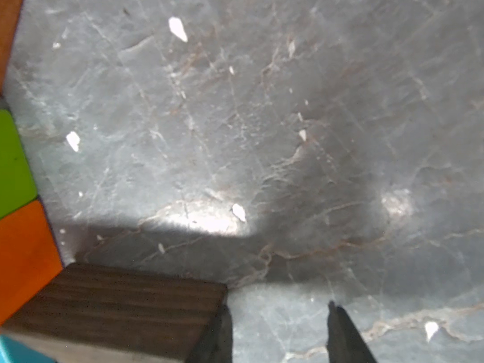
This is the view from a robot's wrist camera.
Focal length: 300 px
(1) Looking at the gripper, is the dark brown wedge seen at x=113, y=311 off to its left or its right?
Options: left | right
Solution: left
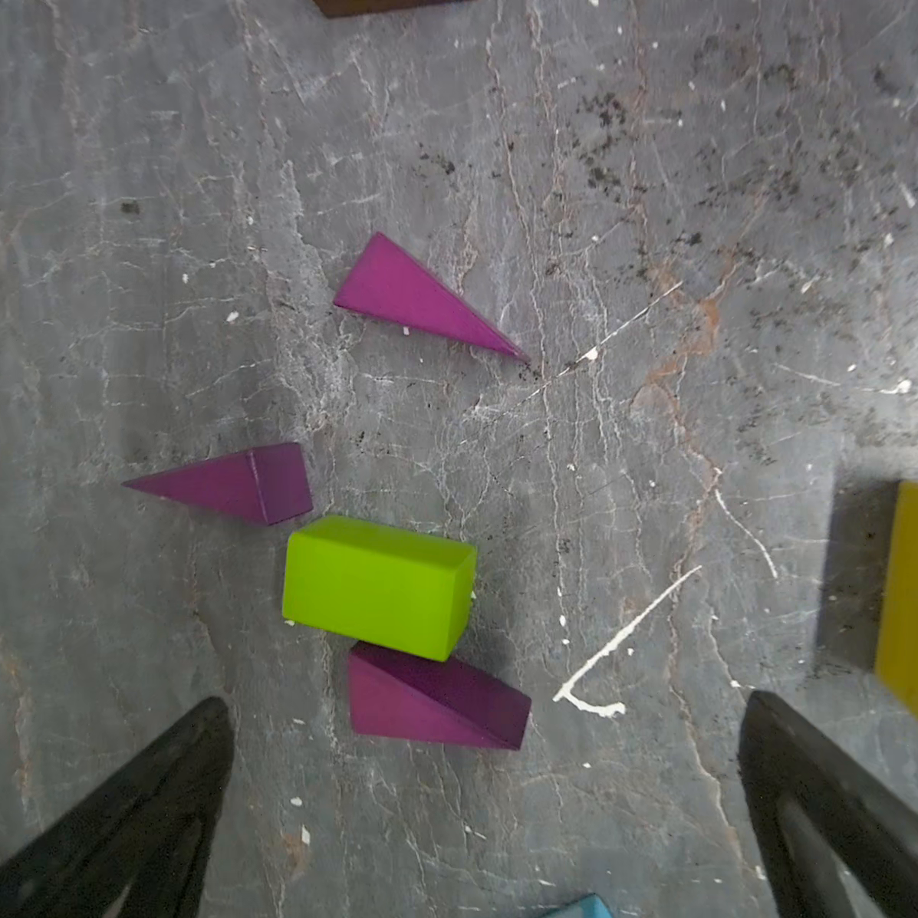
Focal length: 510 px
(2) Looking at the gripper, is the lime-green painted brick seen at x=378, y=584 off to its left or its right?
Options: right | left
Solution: left
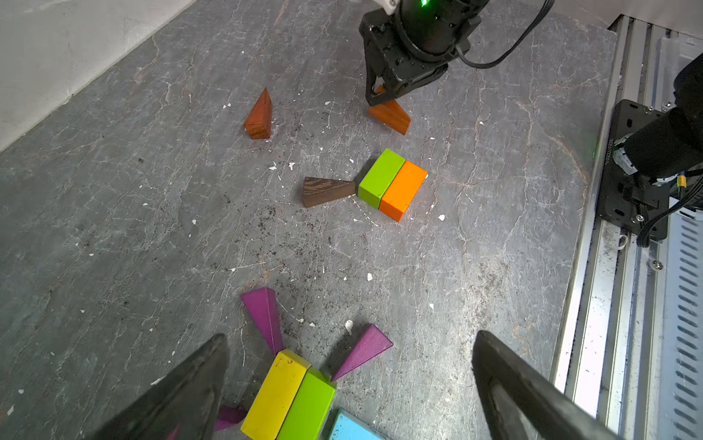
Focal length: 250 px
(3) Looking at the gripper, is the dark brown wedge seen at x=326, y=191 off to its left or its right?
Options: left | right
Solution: left
